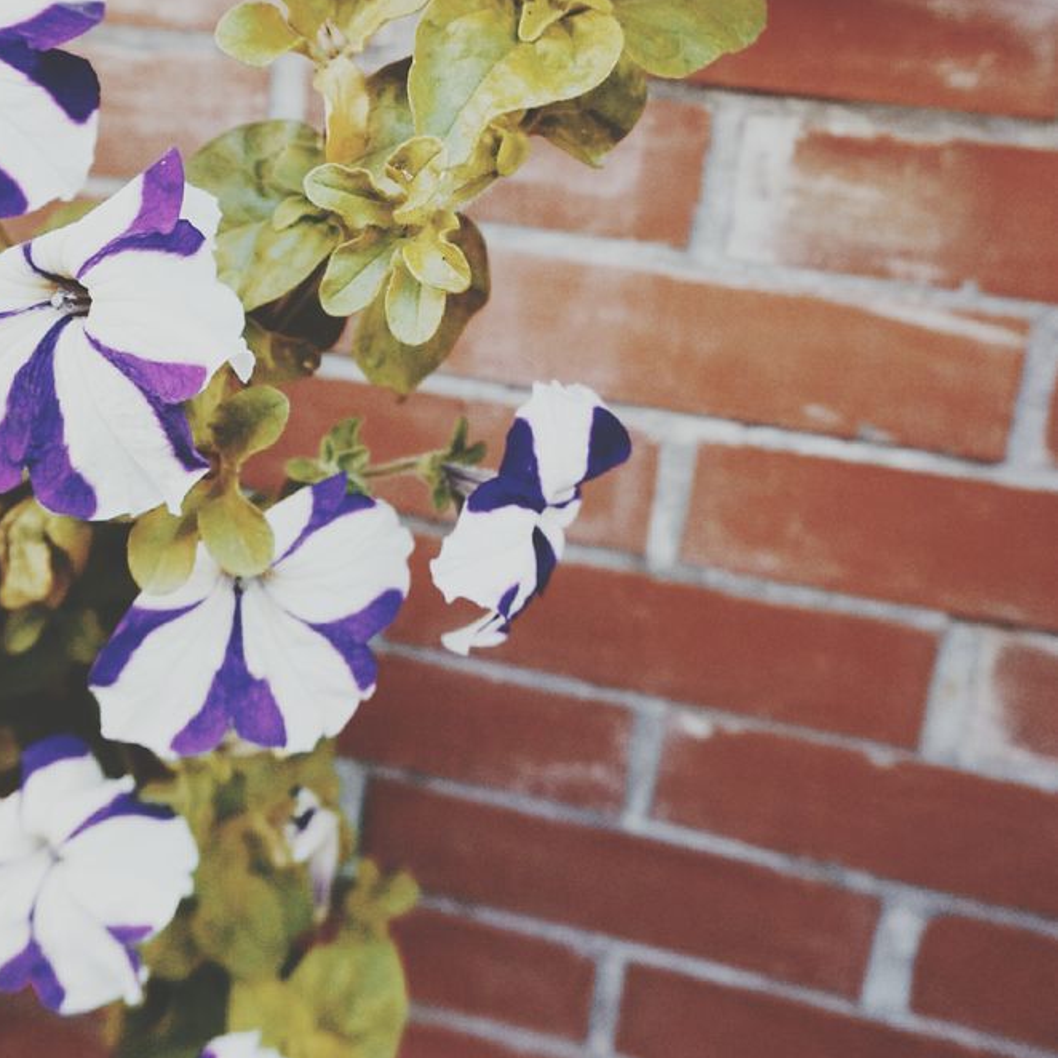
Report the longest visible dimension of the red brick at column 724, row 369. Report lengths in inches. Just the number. 7.2
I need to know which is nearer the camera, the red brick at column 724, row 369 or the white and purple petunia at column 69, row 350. white and purple petunia
